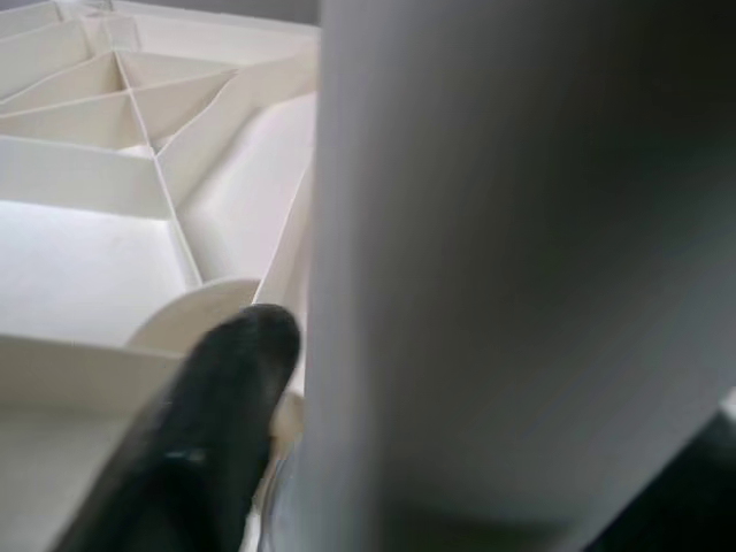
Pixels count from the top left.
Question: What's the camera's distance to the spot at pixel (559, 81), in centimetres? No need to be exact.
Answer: 4 cm

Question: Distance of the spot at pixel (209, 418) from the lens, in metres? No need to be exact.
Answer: 0.06 m

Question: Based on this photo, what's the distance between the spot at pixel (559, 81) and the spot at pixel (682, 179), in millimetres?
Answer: 15 mm

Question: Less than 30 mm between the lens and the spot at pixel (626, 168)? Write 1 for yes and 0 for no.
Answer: 0

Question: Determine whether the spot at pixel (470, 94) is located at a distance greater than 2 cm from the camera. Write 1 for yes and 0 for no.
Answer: 1

